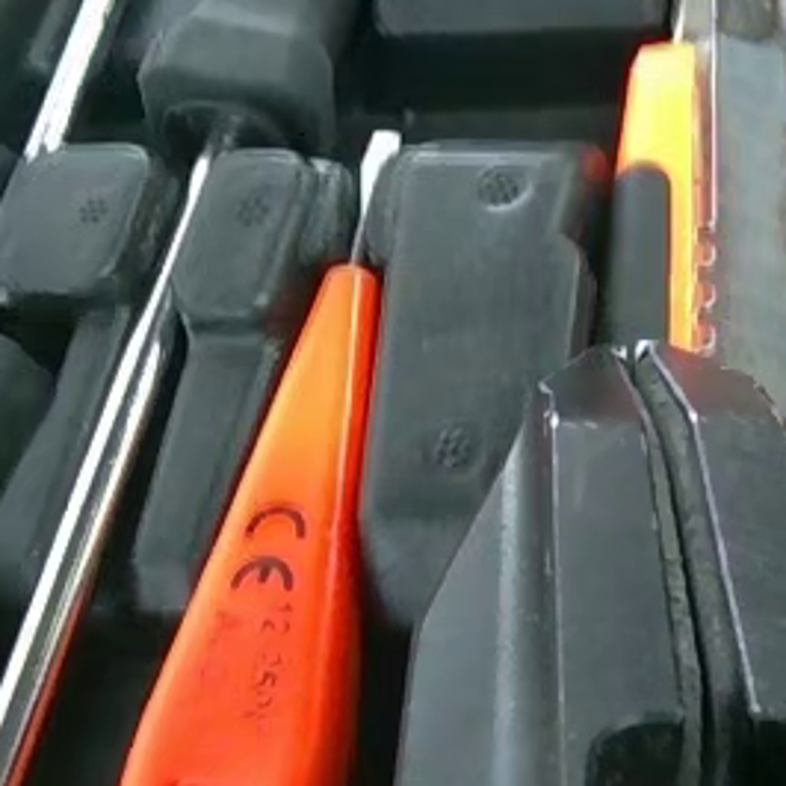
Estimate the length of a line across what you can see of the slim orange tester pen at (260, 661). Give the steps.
Physical size ~ 1.6 cm
Opposite edges: (175, 637), (354, 687)
Size in the image = sqrt((354 - 175)**2 + (687 - 637)**2) = 186 px
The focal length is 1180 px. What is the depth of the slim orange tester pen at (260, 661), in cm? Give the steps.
Distance = focal length * physical size / size in the image = 1180 * 1.6 / 186 = 10.2 cm
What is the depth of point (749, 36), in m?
0.131
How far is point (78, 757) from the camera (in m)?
0.107
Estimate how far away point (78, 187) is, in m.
0.128
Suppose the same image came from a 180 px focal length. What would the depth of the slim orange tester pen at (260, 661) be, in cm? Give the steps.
Distance = focal length * physical size / size in the image = 180 * 1.6 / 186 = 1.5 cm
